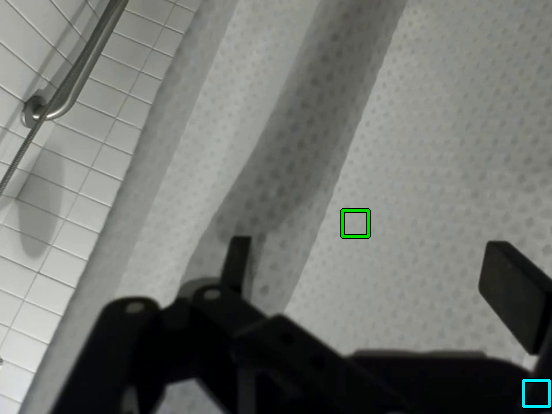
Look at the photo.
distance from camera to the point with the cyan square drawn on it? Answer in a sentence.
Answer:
Along the camera's viewing axis, the point with the cyan square drawn on it is 2.8 in out.
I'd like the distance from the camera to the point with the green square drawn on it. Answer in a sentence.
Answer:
From the lens, the point with the green square drawn on it is about 8.6 in away.
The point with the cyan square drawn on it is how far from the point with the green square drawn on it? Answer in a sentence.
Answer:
The point with the green square drawn on it and the point with the cyan square drawn on it sit about 5.9 in from each other.
